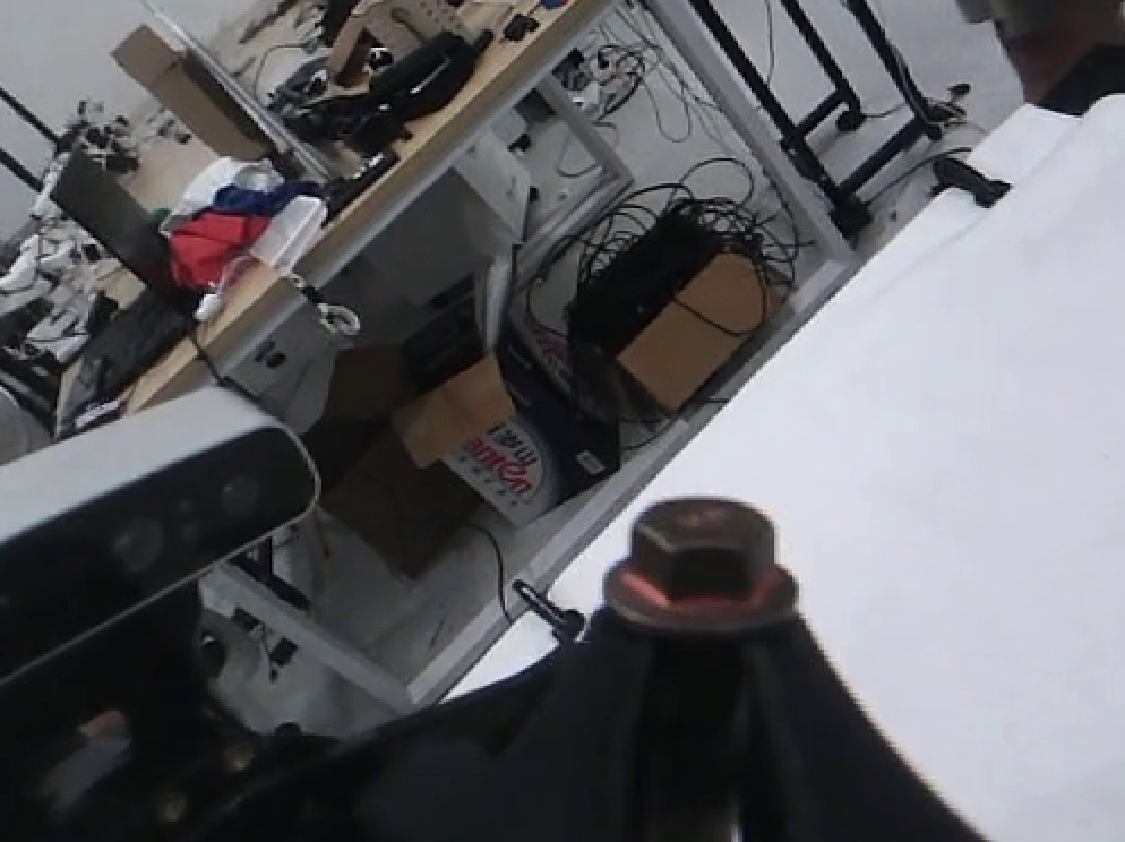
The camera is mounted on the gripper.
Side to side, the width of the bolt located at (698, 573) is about 0.7 inches.
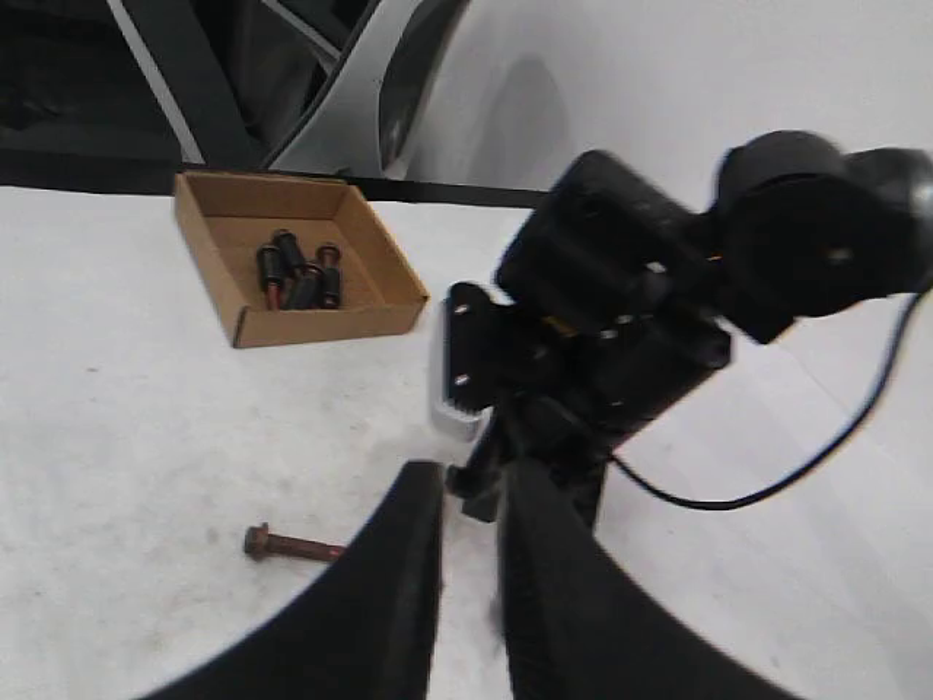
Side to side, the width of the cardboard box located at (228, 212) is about 6.2 inches.
